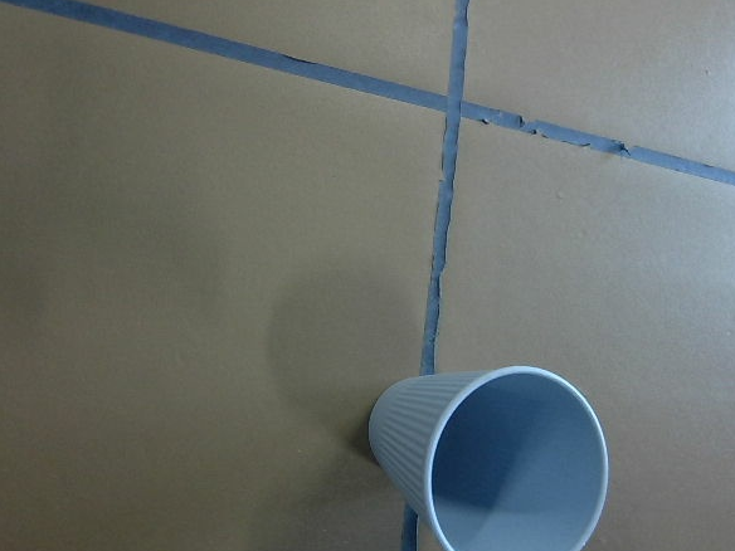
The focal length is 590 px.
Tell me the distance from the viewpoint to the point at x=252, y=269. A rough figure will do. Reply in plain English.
In camera coordinates, the point at x=252, y=269 has a depth of 31 centimeters.
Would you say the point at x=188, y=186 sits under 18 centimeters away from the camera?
no
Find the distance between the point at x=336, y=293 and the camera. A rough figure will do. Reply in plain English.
The point at x=336, y=293 has a depth from the camera of 32 centimeters.
